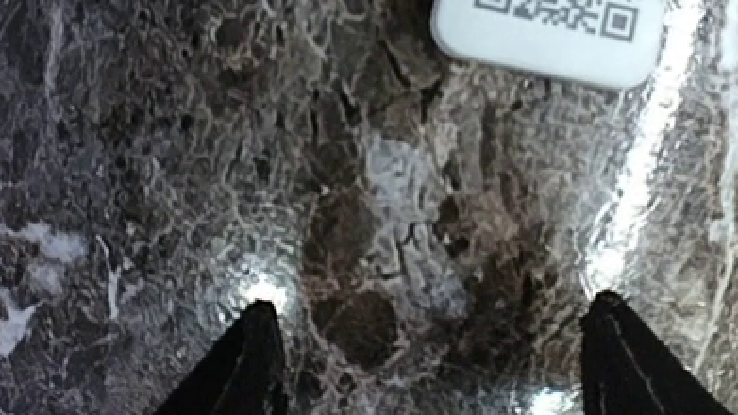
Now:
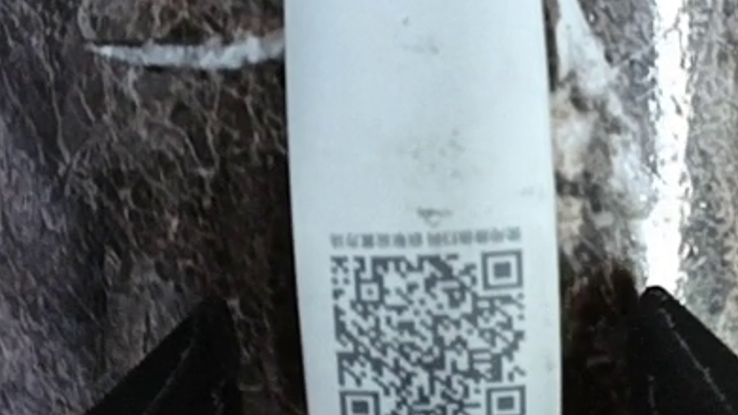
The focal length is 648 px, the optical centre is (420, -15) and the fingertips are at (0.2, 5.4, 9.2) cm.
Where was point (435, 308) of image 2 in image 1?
out of view
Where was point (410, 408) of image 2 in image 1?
[538, 3]
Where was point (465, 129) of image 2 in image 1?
out of view
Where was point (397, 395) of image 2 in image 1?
out of view
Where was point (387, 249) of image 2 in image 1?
out of view
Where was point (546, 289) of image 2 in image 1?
out of view
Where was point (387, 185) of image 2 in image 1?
out of view
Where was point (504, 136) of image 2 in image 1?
out of view
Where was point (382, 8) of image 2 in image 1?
out of view
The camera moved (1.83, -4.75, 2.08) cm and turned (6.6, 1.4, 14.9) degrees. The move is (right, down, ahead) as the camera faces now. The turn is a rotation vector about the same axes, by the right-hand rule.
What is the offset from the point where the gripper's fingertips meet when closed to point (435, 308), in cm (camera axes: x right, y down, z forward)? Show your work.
In image 1: out of view, so can't triangulate
Depth ≈ 7.7 cm
Right of the camera ≈ 0.2 cm
Down from the camera ≈ 4.2 cm
Offset = (right, down, depth) − fingertips = (0.2, 4.2, 7.7) − (0.2, 5.4, 9.2) = (0.0, -1.2, -1.5) cm
Between the fingers? maybe
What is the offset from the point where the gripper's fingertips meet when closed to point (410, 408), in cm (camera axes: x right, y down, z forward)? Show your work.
In image 1: (538, 3)
Lens distortion: too large to triangulate
Depth ≈ 7.4 cm
Right of the camera ≈ -0.1 cm
Down from the camera ≈ 5.7 cm
Offset = (right, down, depth) − fingertips = (-0.1, 5.7, 7.4) − (0.2, 5.4, 9.2) = (-0.3, 0.3, -1.8) cm
Between the fingers? yes
